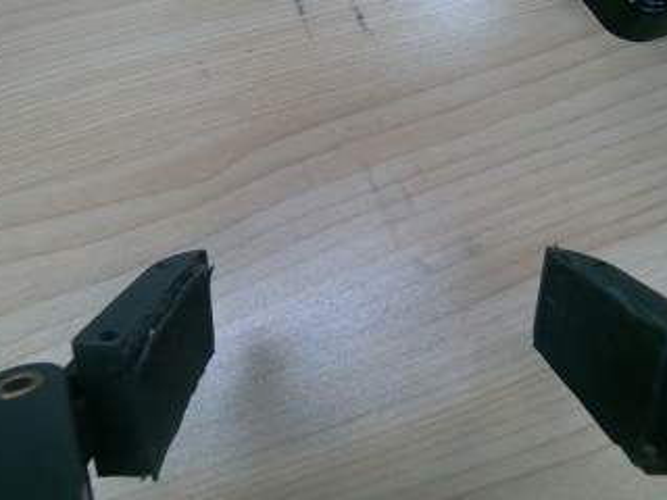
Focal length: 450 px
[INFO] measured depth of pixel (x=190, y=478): 4.6 inches
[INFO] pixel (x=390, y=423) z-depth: 4.8 inches
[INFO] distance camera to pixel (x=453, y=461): 4.7 inches
